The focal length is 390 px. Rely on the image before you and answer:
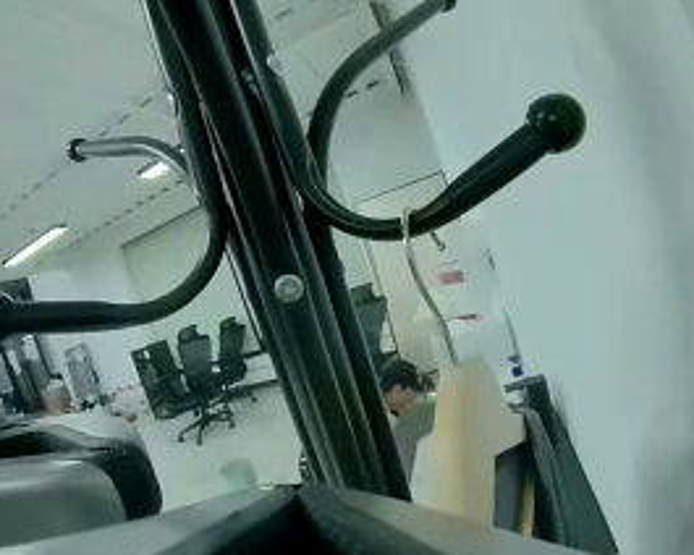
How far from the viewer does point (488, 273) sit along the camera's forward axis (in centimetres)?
179.1

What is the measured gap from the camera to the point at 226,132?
158 mm

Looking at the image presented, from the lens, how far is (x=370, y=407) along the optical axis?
191mm

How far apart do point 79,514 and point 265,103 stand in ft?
0.550

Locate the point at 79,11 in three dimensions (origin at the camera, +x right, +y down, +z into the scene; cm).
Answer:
(-124.3, -130.8, 144.4)

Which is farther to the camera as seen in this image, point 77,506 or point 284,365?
point 284,365

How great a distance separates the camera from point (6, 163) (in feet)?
7.441

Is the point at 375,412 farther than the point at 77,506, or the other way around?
the point at 375,412

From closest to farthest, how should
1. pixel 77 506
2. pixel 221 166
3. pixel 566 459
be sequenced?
pixel 77 506, pixel 221 166, pixel 566 459

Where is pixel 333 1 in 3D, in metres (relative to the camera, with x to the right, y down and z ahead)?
(-0.042, -1.720, 2.194)

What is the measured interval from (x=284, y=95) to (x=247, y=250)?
7.3cm

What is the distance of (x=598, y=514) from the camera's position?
0.632m

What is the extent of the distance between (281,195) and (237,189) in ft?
0.064

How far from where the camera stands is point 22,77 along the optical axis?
5.299 feet

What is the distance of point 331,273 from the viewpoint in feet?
0.598

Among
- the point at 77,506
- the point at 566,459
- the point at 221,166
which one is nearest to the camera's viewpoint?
the point at 77,506

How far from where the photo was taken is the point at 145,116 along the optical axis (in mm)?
2647

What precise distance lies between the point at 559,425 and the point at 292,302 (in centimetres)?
102.5

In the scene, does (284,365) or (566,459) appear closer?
(284,365)

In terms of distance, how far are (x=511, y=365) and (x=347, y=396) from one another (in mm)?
1114

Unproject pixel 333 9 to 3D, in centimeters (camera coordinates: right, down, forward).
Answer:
(-4.4, -167.2, 221.1)

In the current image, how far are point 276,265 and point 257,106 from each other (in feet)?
0.236

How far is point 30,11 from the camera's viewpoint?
4.150 feet
